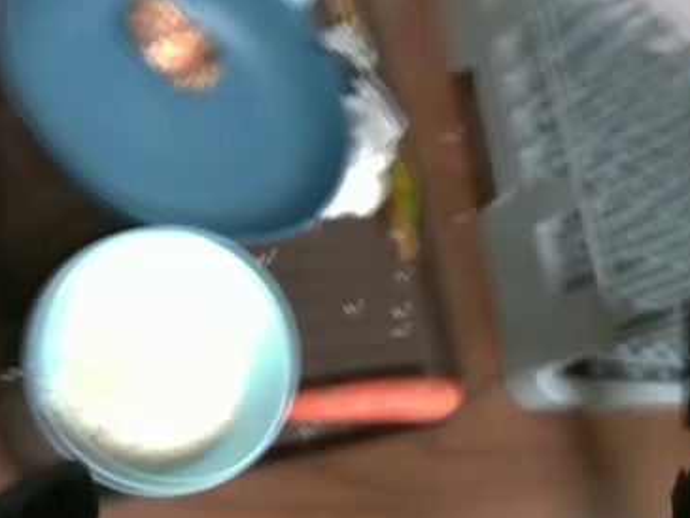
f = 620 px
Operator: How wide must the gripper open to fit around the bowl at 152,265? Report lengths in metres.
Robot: I'd estimate 0.123 metres.
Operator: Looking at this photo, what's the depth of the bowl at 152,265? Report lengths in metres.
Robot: 0.297 metres from the camera.
